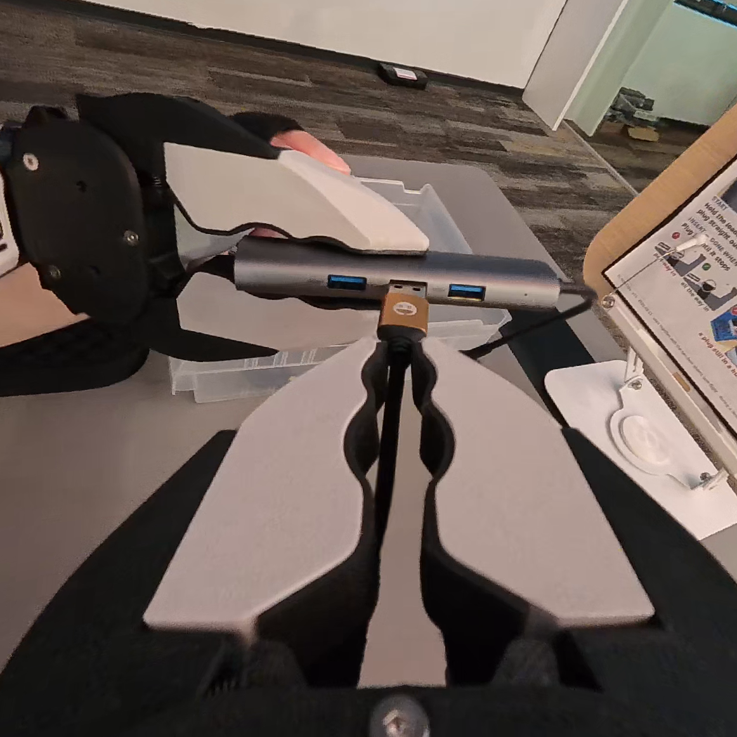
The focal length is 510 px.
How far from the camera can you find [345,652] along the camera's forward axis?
1.158ft

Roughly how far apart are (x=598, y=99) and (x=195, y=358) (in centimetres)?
385.5

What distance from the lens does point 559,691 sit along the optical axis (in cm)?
5.2

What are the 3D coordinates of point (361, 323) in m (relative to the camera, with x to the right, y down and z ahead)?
(-0.002, -0.016, 0.183)

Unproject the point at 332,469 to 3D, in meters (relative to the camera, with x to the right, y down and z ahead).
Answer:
(-0.006, 0.017, 0.087)

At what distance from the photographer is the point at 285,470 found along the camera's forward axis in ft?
0.287

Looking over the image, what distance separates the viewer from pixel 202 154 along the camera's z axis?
0.174m

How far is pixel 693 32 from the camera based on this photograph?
345.3cm

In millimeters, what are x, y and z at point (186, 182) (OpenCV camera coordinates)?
(-61, -63, 180)

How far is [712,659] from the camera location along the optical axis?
0.186ft

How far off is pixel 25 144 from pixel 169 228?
51 mm

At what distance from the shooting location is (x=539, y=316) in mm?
660

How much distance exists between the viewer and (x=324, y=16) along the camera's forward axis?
2.655m

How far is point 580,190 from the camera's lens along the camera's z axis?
275.0 centimetres
